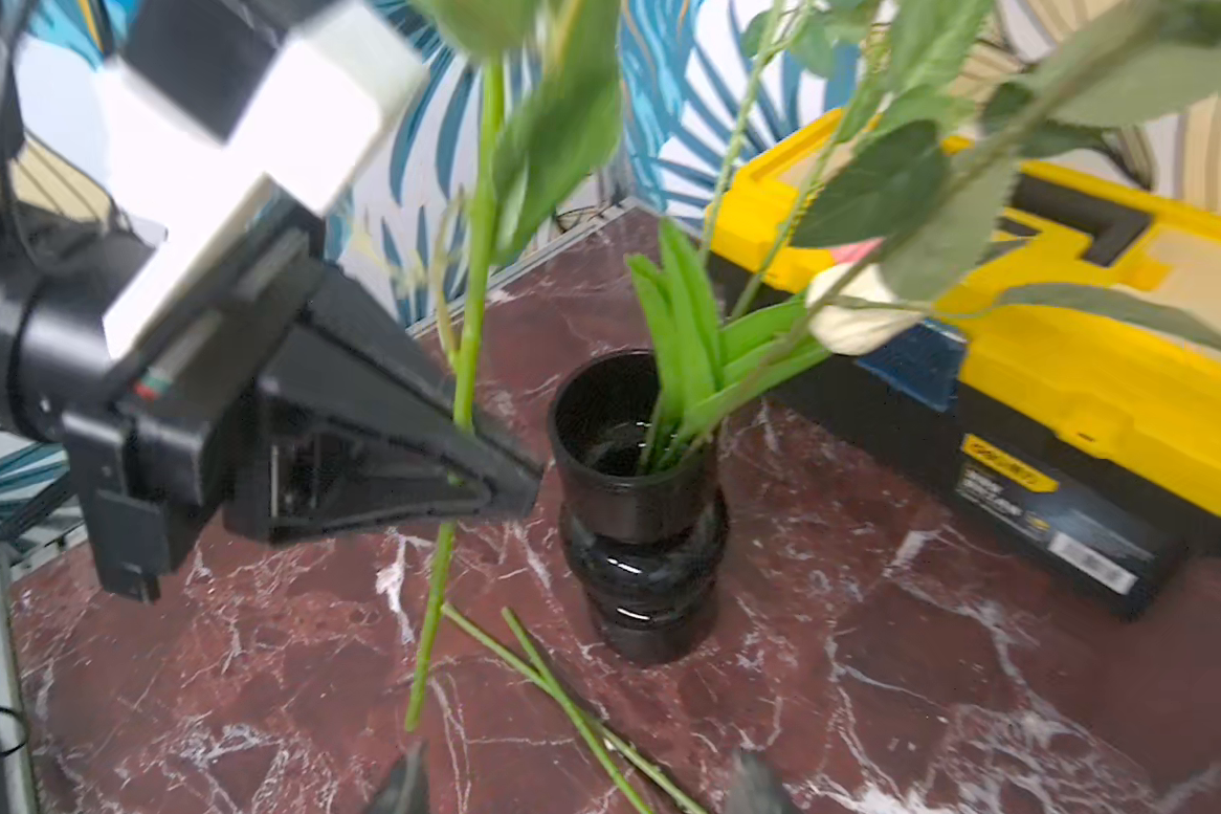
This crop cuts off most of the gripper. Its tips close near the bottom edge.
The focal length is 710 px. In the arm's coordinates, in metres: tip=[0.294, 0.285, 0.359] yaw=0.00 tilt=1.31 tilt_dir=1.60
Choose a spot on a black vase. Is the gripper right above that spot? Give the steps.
Black vase: pixel (637, 501)
Where the gripper would land: below the image
Offset right in the image ≈ 0.010 m
Offset up in the image ≈ 0.189 m
Image right, in the arm's axes = (cos(yaw), sin(yaw)) = (cos(0.00), sin(0.00)) = (1.000, 0.000)
Image up, in the arm's axes = (-sin(yaw), cos(yaw)) = (0.000, 1.000)
Move = offset right · image right + offset up · image up = 0.010 · (1.000, 0.000) + 0.189 · (0.000, 1.000) = (0.010, 0.189) m
Goal = tip + move = (0.294, 0.285) + (0.010, 0.189) = (0.304, 0.474) m
Distance to move = √(0.010² + 0.189²) = 0.189 m
Lined up (within 0.02 m)? 0.189 ≥ 0.02, so no
